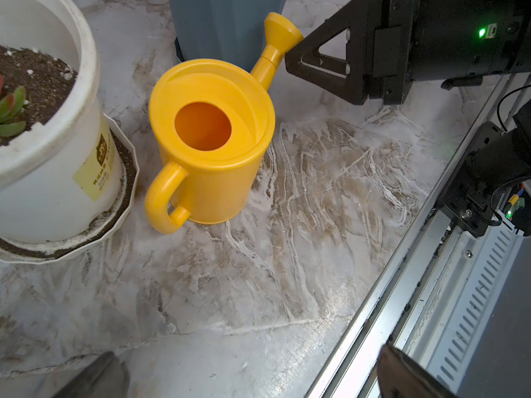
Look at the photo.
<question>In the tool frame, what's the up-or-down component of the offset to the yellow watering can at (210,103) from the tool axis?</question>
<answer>On the wrist cam picture, the yellow watering can is away from where the fingers aim, vertically, by 6.9 centimeters up.</answer>
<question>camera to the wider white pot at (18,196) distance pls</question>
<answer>From the lens, the wider white pot at (18,196) is about 16.0 centimeters away.</answer>
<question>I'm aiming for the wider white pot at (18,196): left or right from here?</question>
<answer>In the photo, the wider white pot at (18,196) is found to the left of the gripper.</answer>
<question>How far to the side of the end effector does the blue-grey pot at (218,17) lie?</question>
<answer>The off-center distance of the blue-grey pot at (218,17) from the gripper centerline is 3.1 centimeters to the left.</answer>
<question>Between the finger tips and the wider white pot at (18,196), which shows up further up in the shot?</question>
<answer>The wider white pot at (18,196) is further up in the shot.</answer>
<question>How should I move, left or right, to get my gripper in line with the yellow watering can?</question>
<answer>Relative to the end effector, the yellow watering can falls on the left.</answer>
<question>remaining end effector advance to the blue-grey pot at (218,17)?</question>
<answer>Projected onto the approach axis, the distance from the fingertips to the blue-grey pot at (218,17) comes to 23.7 centimeters.</answer>
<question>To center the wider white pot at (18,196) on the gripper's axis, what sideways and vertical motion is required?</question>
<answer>To line the gripper up with the wider white pot at (18,196) in its own frame, it should move 14.3 centimeters to the left and 2.5 centimeters up.</answer>
